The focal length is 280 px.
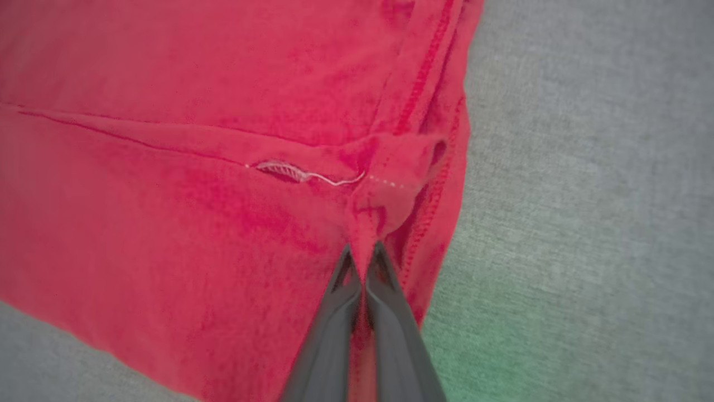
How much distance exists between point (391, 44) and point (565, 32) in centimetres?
8.0

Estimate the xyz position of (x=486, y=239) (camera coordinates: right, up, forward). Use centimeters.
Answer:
(5.0, -1.5, 10.6)

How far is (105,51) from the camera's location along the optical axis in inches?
5.49

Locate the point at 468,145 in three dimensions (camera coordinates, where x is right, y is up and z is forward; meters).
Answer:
(0.046, 0.022, 0.114)

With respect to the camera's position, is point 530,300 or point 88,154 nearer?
point 530,300

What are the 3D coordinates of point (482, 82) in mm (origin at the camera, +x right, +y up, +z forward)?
(55, 51, 119)

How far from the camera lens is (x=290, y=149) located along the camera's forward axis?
0.376 ft

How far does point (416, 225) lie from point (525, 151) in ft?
0.184

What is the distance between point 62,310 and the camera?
0.393ft

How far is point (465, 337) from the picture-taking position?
0.334 ft

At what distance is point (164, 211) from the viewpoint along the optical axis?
120 millimetres

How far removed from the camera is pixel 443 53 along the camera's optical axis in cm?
11.3

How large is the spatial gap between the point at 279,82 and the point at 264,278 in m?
0.086

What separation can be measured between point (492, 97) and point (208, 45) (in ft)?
0.445

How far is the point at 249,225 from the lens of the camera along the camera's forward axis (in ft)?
0.375

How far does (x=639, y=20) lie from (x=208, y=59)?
206 mm

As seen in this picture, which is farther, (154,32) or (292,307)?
(154,32)

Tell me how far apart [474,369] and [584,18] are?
16.1 centimetres

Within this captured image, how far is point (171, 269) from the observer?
0.115m

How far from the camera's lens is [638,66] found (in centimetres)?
11.6

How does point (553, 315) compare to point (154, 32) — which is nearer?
point (553, 315)
